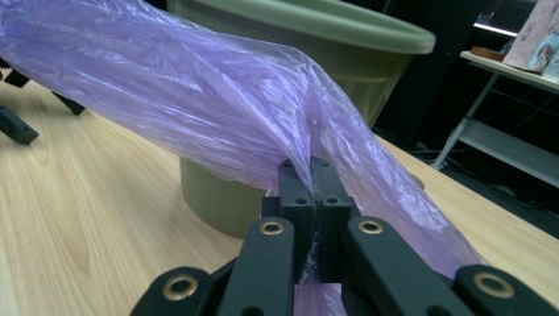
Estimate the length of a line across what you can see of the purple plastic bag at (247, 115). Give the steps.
Actual size ≈ 6.6 cm
Edge pixels: (221, 175), (278, 45)
Apparent size = sqrt((278 - 221)^2 + (175 - 45)^2) = 142 px
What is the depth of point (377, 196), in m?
0.117
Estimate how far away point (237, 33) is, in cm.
15.6
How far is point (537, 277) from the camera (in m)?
0.315
